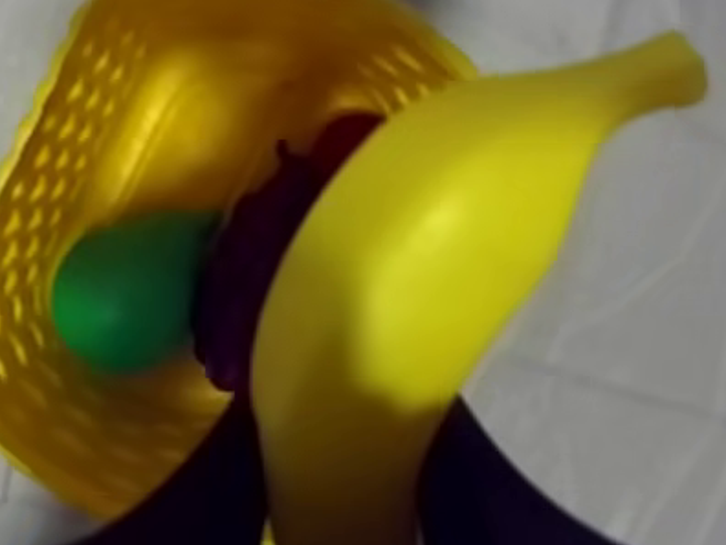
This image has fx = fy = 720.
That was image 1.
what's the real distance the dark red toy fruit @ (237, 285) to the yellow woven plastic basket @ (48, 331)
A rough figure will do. About 9 cm.
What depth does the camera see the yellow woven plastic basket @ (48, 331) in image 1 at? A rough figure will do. About 30 cm.
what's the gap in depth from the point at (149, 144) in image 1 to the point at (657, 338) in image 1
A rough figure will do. About 9 cm.
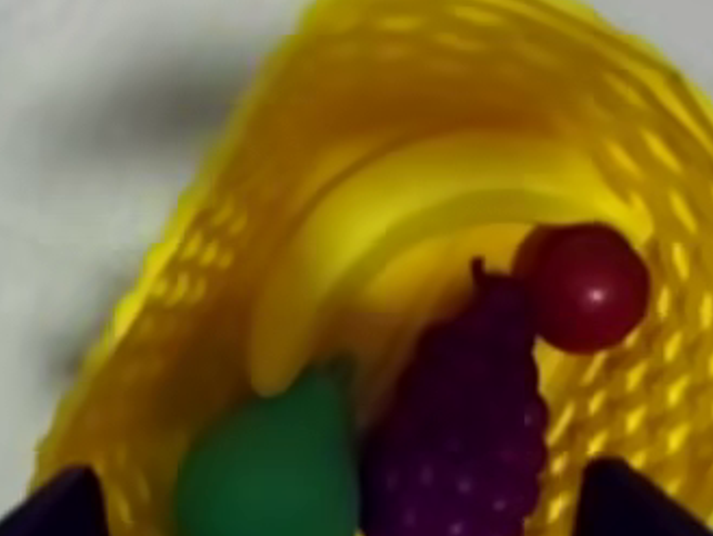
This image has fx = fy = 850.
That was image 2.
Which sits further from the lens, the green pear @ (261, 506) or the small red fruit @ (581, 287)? The small red fruit.
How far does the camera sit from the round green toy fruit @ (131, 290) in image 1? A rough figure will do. About 28 cm.
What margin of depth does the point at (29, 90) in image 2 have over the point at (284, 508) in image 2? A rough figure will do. About 4 cm.
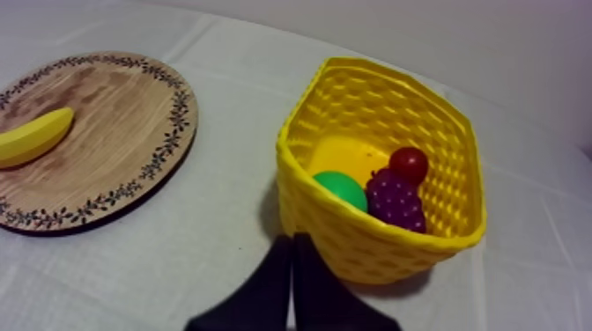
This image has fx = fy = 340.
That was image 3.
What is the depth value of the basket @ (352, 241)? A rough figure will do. About 23 cm.
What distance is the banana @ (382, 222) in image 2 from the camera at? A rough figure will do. About 28 cm.
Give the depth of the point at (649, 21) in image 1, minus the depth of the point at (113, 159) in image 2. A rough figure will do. 7 cm.
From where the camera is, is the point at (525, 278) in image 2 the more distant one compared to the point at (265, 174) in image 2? Yes.
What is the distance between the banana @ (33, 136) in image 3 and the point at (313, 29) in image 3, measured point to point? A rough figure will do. About 48 cm.
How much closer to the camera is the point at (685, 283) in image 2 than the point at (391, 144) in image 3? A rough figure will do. 13 cm.
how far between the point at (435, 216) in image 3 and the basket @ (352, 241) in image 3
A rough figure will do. About 14 cm.
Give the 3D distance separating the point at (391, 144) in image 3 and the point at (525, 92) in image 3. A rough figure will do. About 42 cm.
